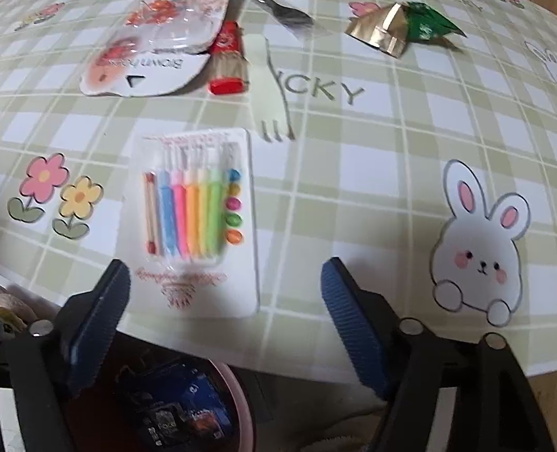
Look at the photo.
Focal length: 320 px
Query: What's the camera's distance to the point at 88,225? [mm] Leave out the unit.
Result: 157
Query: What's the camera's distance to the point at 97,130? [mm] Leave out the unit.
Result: 185
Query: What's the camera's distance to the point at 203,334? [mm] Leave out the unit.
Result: 139
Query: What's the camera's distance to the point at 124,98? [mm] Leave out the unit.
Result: 197
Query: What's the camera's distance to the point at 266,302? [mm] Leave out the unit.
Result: 146
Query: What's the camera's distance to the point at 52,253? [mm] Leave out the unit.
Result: 149
